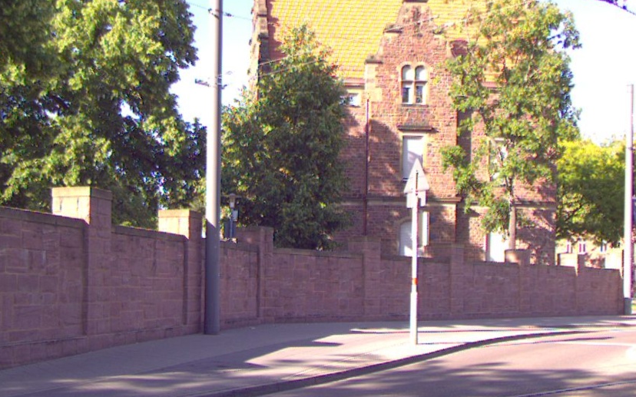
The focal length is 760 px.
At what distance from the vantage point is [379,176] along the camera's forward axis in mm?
44600

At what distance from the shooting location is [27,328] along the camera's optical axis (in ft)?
36.0

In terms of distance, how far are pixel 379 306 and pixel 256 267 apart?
5.88 m

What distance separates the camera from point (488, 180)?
131 feet

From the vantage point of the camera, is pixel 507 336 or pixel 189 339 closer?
pixel 189 339

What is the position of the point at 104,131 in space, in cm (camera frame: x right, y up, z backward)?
(-926, 282, -3234)

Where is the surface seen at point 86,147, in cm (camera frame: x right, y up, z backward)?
(-971, 210, -3111)

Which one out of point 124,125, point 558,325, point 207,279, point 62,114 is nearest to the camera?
point 207,279

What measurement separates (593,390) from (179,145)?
26322 millimetres

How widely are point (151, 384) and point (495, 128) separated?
130 ft

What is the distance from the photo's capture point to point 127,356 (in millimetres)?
11400

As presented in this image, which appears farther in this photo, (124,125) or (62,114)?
(124,125)

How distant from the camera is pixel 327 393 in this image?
32.2 feet

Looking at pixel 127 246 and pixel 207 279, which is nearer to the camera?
pixel 127 246

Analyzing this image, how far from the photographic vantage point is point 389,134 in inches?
1769

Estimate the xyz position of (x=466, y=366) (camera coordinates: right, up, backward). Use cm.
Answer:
(253, -278, -1321)

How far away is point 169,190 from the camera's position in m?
33.6

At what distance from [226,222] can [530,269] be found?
1445 centimetres

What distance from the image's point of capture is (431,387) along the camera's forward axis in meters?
10.6

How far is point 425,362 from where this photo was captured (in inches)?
544

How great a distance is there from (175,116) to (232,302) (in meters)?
14.9

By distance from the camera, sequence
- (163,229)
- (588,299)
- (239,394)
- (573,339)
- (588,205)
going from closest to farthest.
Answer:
(239,394) < (163,229) < (573,339) < (588,299) < (588,205)

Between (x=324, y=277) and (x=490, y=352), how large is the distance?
845cm
